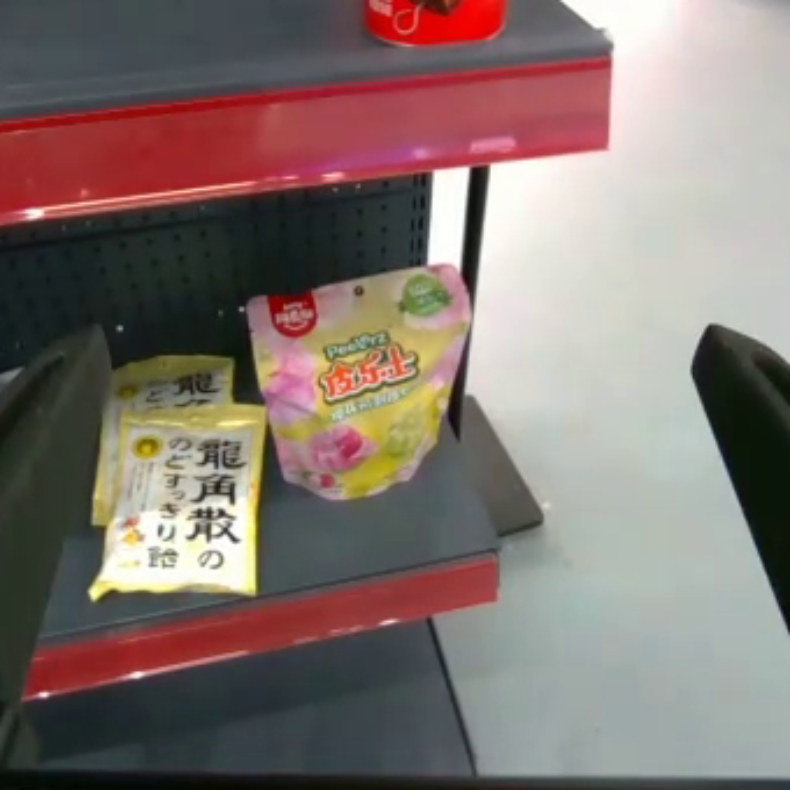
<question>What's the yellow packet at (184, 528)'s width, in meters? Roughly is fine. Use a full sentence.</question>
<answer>In reality, the yellow packet at (184, 528) is 0.12 meters wide.</answer>
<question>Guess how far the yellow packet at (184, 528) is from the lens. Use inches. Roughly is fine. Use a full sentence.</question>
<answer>The z-distance from the camera to the yellow packet at (184, 528) is 25 inches.</answer>
